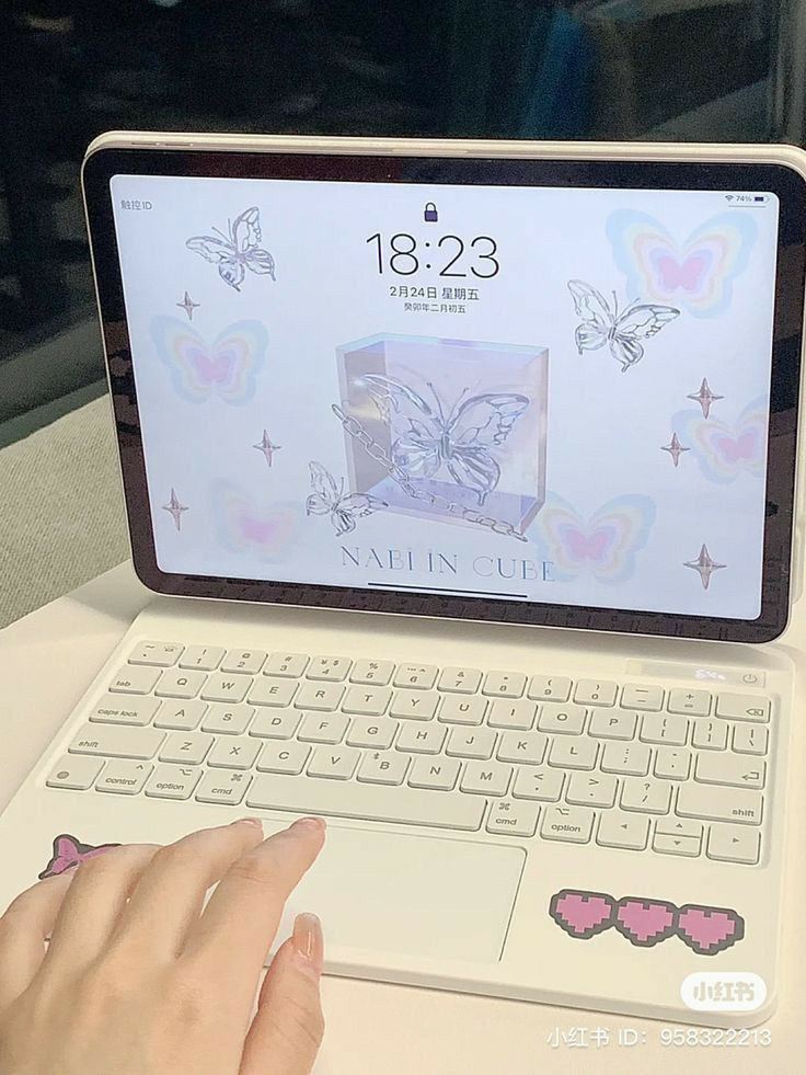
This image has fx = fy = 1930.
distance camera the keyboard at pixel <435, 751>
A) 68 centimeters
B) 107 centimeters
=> A
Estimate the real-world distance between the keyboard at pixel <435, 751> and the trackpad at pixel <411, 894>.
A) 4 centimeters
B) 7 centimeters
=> B
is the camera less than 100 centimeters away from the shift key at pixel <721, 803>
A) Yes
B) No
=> A
